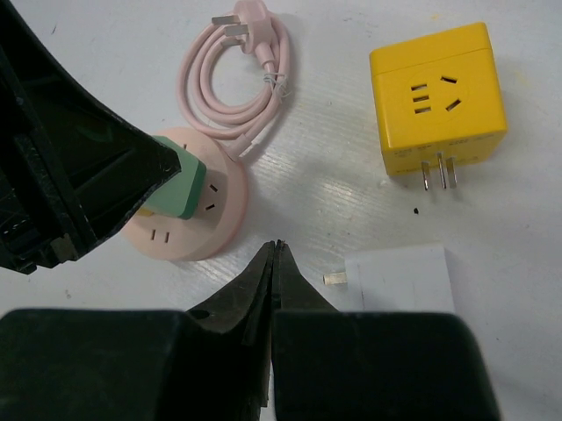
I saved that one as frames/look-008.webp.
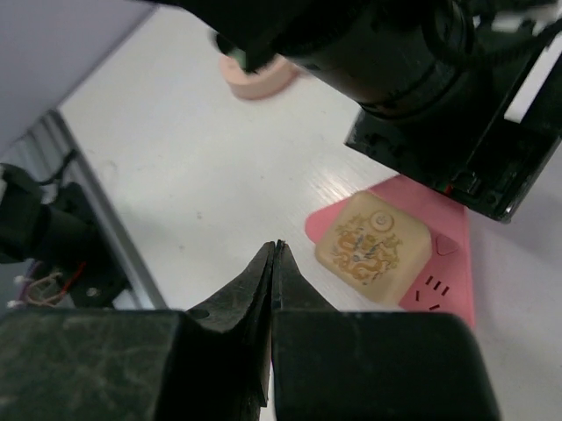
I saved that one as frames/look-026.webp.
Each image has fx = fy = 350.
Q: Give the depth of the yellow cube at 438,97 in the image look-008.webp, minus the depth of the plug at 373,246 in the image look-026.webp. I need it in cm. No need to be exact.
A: -4cm
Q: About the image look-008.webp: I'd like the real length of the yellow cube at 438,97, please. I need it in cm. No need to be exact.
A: roughly 8cm
